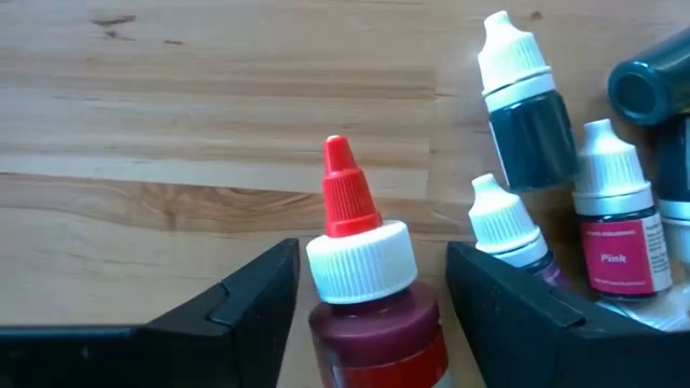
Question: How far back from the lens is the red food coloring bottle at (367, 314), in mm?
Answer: 88 mm

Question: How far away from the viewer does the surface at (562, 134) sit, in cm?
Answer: 8.9 cm

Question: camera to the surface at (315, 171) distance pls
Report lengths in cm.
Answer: 10.9 cm

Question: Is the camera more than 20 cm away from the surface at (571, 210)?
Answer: No

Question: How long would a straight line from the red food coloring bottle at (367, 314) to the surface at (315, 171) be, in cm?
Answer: 4.6 cm

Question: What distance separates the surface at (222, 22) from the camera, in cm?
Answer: 10.7 cm

